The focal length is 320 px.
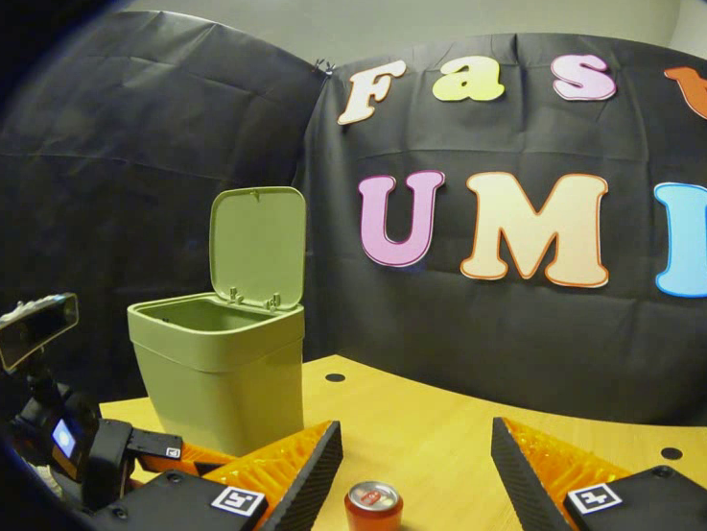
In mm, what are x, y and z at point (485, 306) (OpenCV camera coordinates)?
(309, 104, 689)

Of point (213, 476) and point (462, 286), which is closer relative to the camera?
point (213, 476)

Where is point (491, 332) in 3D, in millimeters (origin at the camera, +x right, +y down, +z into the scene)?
(321, 173, 672)

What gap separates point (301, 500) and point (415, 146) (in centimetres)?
96.1

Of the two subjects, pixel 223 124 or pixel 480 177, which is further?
pixel 223 124

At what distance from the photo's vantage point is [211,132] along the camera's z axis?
38.44 inches

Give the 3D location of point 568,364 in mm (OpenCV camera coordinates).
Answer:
(460, 231, 536)

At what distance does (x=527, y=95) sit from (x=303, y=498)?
0.976 meters

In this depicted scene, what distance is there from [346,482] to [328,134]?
1.274m

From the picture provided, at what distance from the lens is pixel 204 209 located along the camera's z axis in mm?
998

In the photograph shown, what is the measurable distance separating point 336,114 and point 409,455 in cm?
132.9

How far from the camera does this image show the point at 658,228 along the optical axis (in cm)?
42.4

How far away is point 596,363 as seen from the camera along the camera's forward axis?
493 millimetres

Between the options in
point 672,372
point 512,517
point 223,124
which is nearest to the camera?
point 512,517

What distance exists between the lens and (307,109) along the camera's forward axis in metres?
1.328

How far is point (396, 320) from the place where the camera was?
869 mm

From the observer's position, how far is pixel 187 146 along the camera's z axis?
2.981ft

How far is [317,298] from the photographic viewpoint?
1.126 metres

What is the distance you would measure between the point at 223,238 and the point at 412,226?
524 millimetres

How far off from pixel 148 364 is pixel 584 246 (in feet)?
2.650

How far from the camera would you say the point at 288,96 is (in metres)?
1.210

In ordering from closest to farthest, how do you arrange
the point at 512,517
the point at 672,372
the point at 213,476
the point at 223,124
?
the point at 213,476
the point at 512,517
the point at 672,372
the point at 223,124
